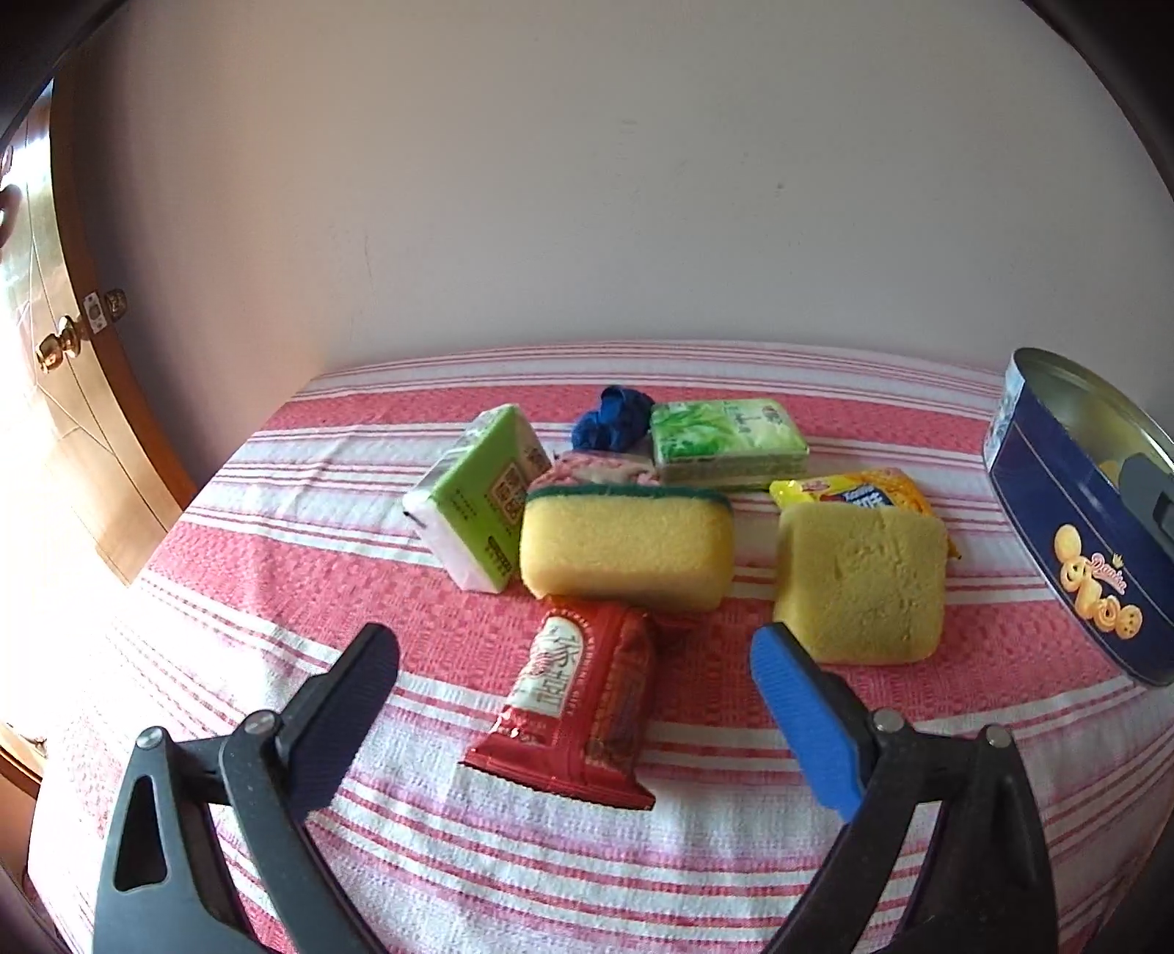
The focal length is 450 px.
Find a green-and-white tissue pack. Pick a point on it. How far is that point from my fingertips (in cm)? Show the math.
Where the fingertips would meet: pixel (571, 618), depth: about 13.1 cm
Green-and-white tissue pack: pixel (478, 500), depth: about 16.3 cm
Forward = object depth - fingertip depth = 16.3 - 13.1 = 3.2 cm
Right of the fingertips: about -3.5 cm
Down from the fingertips: about -3.5 cm
Distance = sqrt(forward^2 + right^2 + down^2) = sqrt(3.2^2 + (-3.5)^2 + (-3.5)^2) = 5.9 cm
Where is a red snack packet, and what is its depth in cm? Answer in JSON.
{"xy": [580, 698], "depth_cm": 11.2}
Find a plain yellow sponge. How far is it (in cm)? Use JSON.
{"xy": [863, 584], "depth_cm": 12.3}
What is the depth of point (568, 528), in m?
0.131
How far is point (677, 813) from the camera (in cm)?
10.5
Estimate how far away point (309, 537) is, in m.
0.219
